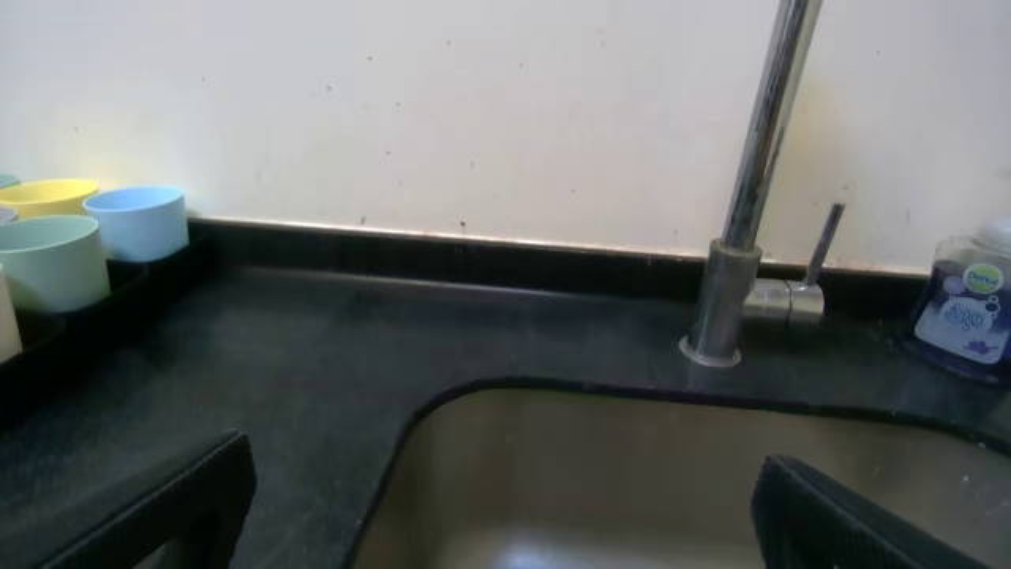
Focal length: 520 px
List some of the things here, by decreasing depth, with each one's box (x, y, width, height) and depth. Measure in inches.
- yellow cup: [0, 179, 98, 41], 19.1 in
- blue cup: [84, 185, 104, 77], 17.3 in
- purple soap bottle: [910, 217, 101, 169], 16.1 in
- sink basin: [352, 389, 659, 180], 15.7 in
- metal faucet: [681, 0, 163, 367], 15.0 in
- green cup: [0, 215, 111, 98], 14.4 in
- black tray: [0, 231, 215, 199], 13.6 in

